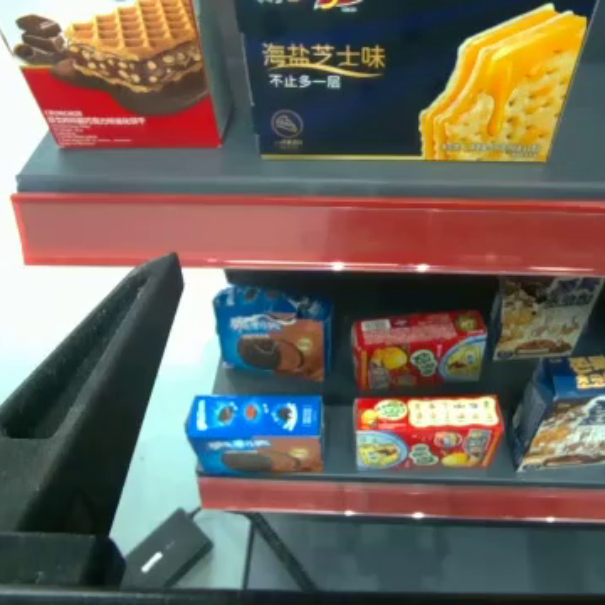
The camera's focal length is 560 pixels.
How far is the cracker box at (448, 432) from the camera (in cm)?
54.8
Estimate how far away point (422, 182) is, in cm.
27.8
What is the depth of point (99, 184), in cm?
28.6
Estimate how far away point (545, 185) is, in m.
0.279
